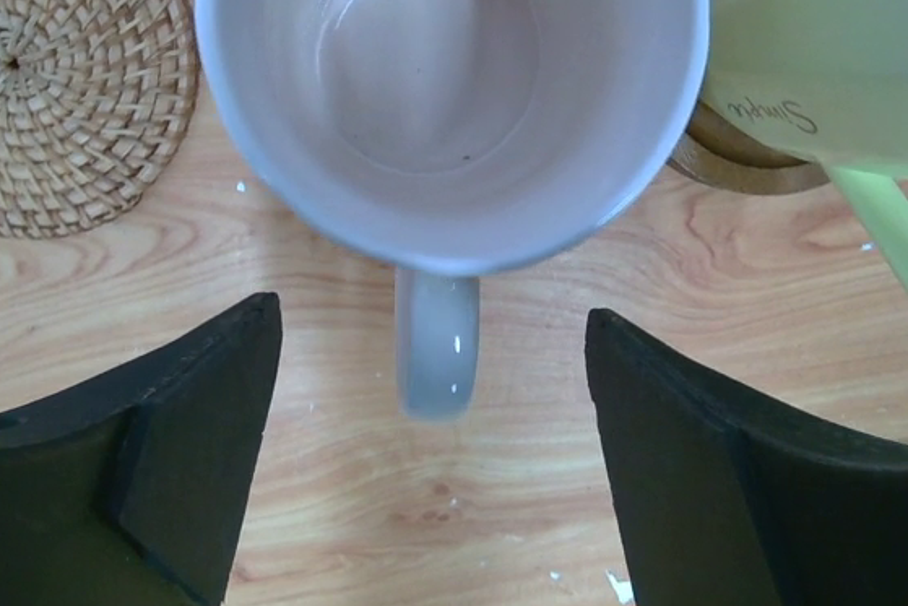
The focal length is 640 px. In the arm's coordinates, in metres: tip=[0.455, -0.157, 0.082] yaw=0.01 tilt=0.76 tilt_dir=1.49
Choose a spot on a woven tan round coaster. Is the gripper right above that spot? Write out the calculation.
Woven tan round coaster: pixel (51, 47)
Spot straight below the gripper: (430, 315)
Error right in the picture: about -0.109 m
Error up in the picture: about 0.066 m
Picture right, in the arm's axes = (cos(yaw), sin(yaw)) = (cos(0.01), sin(0.01)) = (1.000, 0.010)
Picture up, in the arm's axes = (-sin(yaw), cos(yaw)) = (-0.010, 1.000)
Move = error right * picture right + error up * picture up = -0.109 * (1.000, 0.010) + 0.066 * (-0.010, 1.000) = (-0.110, 0.065) m
New position = tip + move = (0.455, -0.157) + (-0.110, 0.065) = (0.345, -0.092) m
Length of the move = sqrt((-0.110)^2 + 0.065^2) = 0.128 m
Lined up (within 0.02 m)? 0.128 >= 0.02, so no
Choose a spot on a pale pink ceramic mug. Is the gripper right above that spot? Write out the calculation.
Pale pink ceramic mug: pixel (454, 31)
Spot straight below the gripper: (430, 315)
Error right in the picture: about 0.009 m
Error up in the picture: about 0.073 m
Picture right, in the arm's axes = (cos(yaw), sin(yaw)) = (cos(0.01), sin(0.01)) = (1.000, 0.010)
Picture up, in the arm's axes = (-sin(yaw), cos(yaw)) = (-0.010, 1.000)
Move = error right * picture right + error up * picture up = 0.009 * (1.000, 0.010) + 0.073 * (-0.010, 1.000) = (0.008, 0.073) m
New position = tip + move = (0.455, -0.157) + (0.008, 0.073) = (0.463, -0.084) m
Length of the move = sqrt(0.008^2 + 0.073^2) = 0.073 m
Lined up (within 0.02 m)? 0.073 >= 0.02, so no
